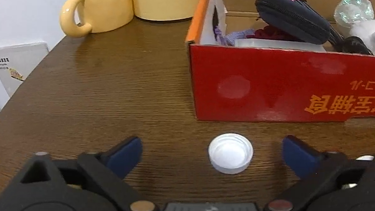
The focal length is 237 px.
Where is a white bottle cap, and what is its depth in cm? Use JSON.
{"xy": [230, 157], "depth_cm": 15.2}
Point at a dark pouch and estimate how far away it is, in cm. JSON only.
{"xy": [293, 20], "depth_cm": 18.3}
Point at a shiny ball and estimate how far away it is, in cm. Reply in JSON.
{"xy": [354, 10], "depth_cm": 27.8}
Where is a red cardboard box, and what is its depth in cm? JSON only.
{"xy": [323, 89], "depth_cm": 15.9}
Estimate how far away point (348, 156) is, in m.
0.155
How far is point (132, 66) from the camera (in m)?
0.261
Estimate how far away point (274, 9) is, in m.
0.185
